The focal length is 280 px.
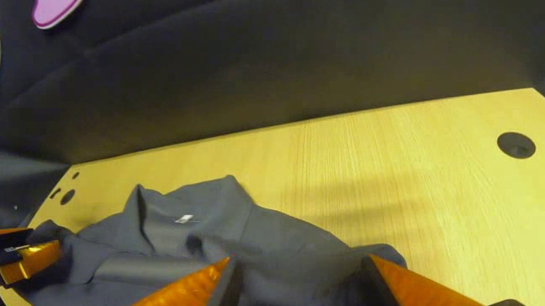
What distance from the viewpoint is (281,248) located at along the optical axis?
239mm

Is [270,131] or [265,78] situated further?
[270,131]

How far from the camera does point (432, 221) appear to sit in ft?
0.71

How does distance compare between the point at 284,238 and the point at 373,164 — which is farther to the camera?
the point at 373,164

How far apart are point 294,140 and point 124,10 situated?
0.30m

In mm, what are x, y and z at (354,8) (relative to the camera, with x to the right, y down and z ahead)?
(84, -173, 236)

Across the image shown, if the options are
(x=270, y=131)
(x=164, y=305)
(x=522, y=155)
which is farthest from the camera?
(x=270, y=131)

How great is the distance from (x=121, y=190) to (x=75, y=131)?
0.17m

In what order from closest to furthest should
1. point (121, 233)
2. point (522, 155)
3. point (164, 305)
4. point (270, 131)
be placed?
point (164, 305) → point (522, 155) → point (121, 233) → point (270, 131)

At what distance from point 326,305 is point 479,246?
14.8cm

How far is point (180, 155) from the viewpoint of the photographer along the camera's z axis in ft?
1.47

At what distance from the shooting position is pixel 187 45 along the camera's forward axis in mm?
285

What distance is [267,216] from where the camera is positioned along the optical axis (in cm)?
27.7

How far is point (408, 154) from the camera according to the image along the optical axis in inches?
11.55

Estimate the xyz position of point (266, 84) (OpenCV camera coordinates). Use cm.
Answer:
(-0.9, -10.0, 34.1)

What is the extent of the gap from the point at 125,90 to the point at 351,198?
34.6 centimetres

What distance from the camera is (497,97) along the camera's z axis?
0.997 feet

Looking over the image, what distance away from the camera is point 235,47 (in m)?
0.29

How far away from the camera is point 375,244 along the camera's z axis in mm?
217

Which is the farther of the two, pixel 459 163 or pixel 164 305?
pixel 459 163

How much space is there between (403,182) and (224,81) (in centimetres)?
25.9

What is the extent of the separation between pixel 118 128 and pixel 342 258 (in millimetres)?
429

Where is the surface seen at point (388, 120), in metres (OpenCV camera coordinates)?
(0.162, -0.052, 0.351)
